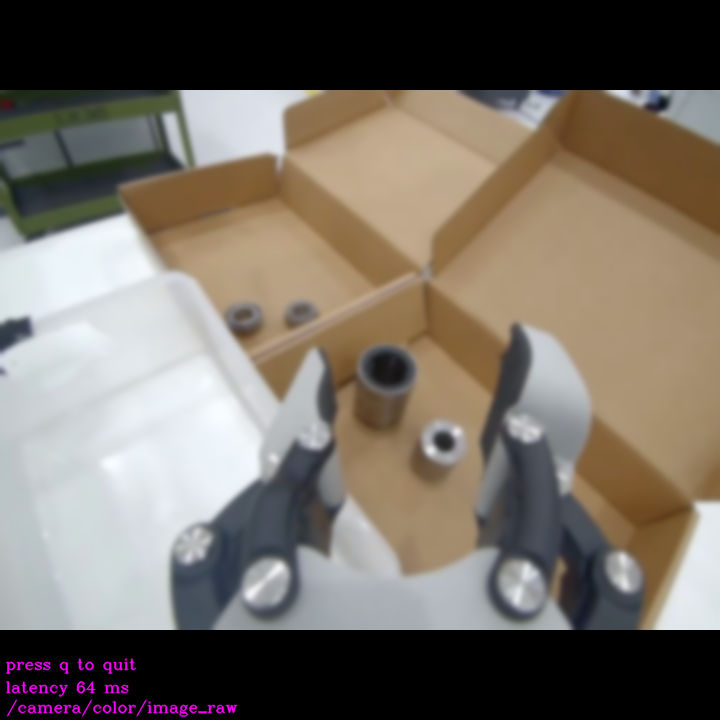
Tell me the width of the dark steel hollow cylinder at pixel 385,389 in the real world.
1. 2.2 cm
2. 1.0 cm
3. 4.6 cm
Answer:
3
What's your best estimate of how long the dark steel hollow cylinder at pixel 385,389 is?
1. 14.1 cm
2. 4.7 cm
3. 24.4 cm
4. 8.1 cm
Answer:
4
